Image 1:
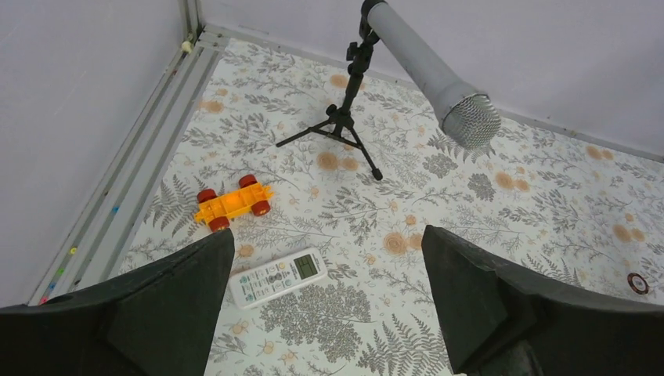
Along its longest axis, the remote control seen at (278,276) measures 13.0 cm.
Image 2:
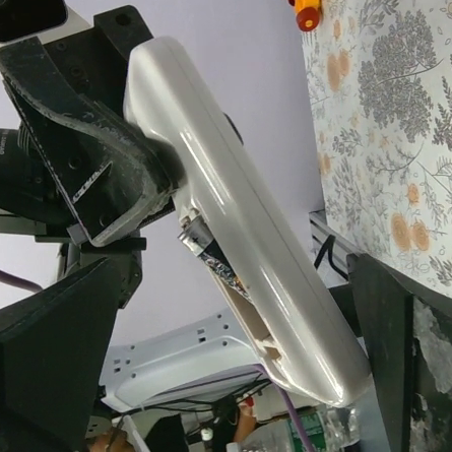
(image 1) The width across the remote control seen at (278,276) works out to 4.8 cm.
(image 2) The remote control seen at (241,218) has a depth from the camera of 13.2 cm.
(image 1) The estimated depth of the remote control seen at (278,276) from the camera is 45.8 cm.
